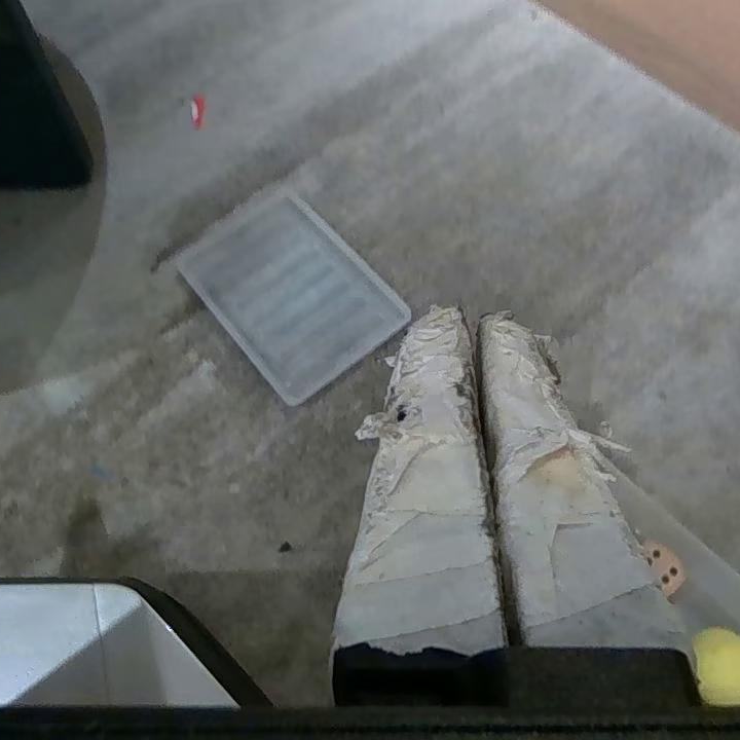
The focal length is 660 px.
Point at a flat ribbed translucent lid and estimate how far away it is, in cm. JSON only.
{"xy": [295, 293], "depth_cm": 81.8}
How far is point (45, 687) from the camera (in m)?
0.410
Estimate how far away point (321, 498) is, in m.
0.707
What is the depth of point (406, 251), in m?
0.838
